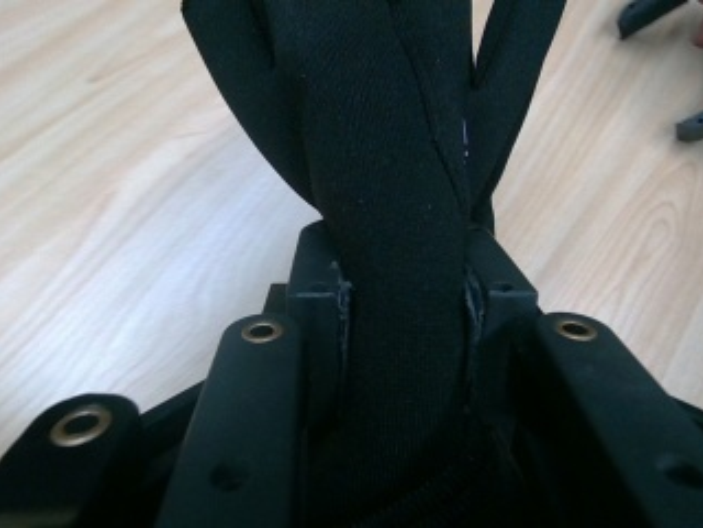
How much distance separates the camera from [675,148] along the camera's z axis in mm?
293

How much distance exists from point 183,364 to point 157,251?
0.057 metres

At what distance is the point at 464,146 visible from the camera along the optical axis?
91mm

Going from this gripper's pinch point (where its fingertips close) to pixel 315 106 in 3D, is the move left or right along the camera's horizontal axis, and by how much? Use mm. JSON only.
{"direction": "left", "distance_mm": 18}

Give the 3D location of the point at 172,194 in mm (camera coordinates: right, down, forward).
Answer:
(-91, -35, 241)

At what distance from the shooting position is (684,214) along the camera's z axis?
0.896 feet

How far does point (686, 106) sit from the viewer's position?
1.013ft

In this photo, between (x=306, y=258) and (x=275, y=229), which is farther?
(x=275, y=229)

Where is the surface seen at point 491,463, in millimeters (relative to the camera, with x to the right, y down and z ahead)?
(26, 37, 89)

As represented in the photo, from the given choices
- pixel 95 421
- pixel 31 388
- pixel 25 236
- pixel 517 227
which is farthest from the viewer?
pixel 517 227

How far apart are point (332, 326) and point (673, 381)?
0.225m

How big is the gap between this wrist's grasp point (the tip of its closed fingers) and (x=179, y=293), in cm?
14.3

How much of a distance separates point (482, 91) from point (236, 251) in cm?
16.5

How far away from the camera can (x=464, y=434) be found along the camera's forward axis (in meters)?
0.090

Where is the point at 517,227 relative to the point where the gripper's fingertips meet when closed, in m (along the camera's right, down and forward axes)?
(0.079, -0.026, 0.145)

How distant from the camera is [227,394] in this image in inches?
2.47

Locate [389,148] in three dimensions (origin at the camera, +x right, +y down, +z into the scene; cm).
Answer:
(0.7, -2.0, 8.3)

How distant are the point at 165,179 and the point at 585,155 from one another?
9.43 inches

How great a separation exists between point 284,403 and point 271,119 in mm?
59

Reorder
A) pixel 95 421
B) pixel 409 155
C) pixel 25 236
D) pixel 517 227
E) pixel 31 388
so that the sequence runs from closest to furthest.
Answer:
pixel 95 421, pixel 409 155, pixel 31 388, pixel 25 236, pixel 517 227

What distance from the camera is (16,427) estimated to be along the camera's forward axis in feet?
0.624

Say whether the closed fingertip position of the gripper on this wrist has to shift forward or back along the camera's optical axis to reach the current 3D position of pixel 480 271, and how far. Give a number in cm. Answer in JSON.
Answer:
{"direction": "back", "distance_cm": 2.3}

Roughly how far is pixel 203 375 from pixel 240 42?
15.4 centimetres

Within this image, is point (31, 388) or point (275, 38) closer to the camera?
point (275, 38)

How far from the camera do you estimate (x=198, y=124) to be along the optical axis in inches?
10.25

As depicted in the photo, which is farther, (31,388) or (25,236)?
(25,236)

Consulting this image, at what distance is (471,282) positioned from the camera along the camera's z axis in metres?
0.088
